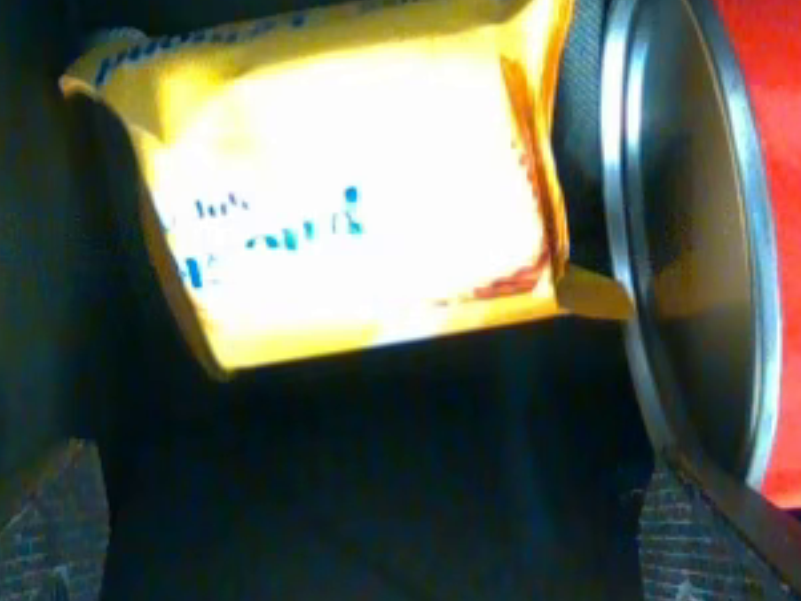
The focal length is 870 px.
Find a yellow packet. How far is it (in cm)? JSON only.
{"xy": [341, 126], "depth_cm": 11.2}
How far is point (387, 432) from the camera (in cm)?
14.5
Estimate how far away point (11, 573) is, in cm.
7.3
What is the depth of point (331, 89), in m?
0.111
